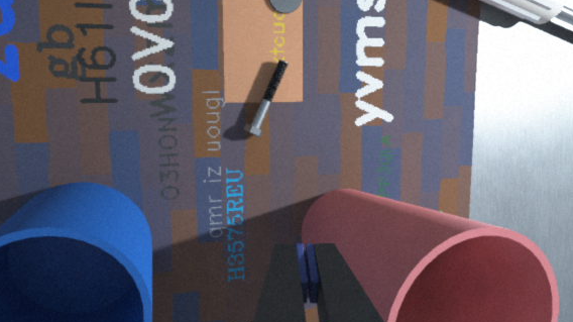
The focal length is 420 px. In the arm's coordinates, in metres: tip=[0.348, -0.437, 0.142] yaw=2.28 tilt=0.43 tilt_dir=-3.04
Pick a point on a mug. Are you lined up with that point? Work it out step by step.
Mug: at (59, 265)
Where the gripper would land: (226, 172)
Offset right in the picture ~ -0.088 m
Offset up in the picture ~ -0.042 m
Picture right, in the arm's axes = (cos(yaw), sin(yaw)) = (cos(2.28), sin(2.28)) = (-0.651, 0.759)
Picture up, in the arm's axes = (-sin(yaw), cos(yaw)) = (-0.759, -0.651)
Move = offset right * picture right + offset up * picture up = -0.088 * (-0.651, 0.759) + (-0.042) * (-0.759, -0.651) = (0.089, -0.039) m
New position = tip + move = (0.348, -0.437) + (0.089, -0.039) = (0.437, -0.476) m
Length of the move = sqrt(0.089**2 + (-0.039)**2) = 0.097 m
Lined up (within 0.02 m)? 0.097 >= 0.02, so no
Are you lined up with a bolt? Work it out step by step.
Bolt: at (266, 100)
Where the gripper would land: (226, 172)
Offset right in the picture ~ 0.022 m
Offset up in the picture ~ 0.039 m
Picture right, in the arm's axes = (cos(yaw), sin(yaw)) = (cos(2.28), sin(2.28)) = (-0.651, 0.759)
Picture up, in the arm's axes = (-sin(yaw), cos(yaw)) = (-0.759, -0.651)
Move = offset right * picture right + offset up * picture up = 0.022 * (-0.651, 0.759) + 0.039 * (-0.759, -0.651) = (-0.044, -0.009) m
New position = tip + move = (0.348, -0.437) + (-0.044, -0.009) = (0.304, -0.446) m
Length of the move = sqrt((-0.044)**2 + (-0.009)**2) = 0.045 m
Lined up (within 0.02 m)? 0.045 >= 0.02, so no
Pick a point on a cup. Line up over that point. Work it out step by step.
Cup: at (449, 283)
Where the gripper would land: (226, 172)
Offset right in the picture ~ 0.097 m
Offset up in the picture ~ -0.051 m
Picture right, in the arm's axes = (cos(yaw), sin(yaw)) = (cos(2.28), sin(2.28)) = (-0.651, 0.759)
Picture up, in the arm's axes = (-sin(yaw), cos(yaw)) = (-0.759, -0.651)
Move = offset right * picture right + offset up * picture up = 0.097 * (-0.651, 0.759) + (-0.051) * (-0.759, -0.651) = (-0.024, 0.107) m
New position = tip + move = (0.348, -0.437) + (-0.024, 0.107) = (0.324, -0.330) m
Length of the move = sqrt((-0.024)**2 + 0.107**2) = 0.110 m
Lined up before the move (within 0.02 m)? 0.110 >= 0.02, so no
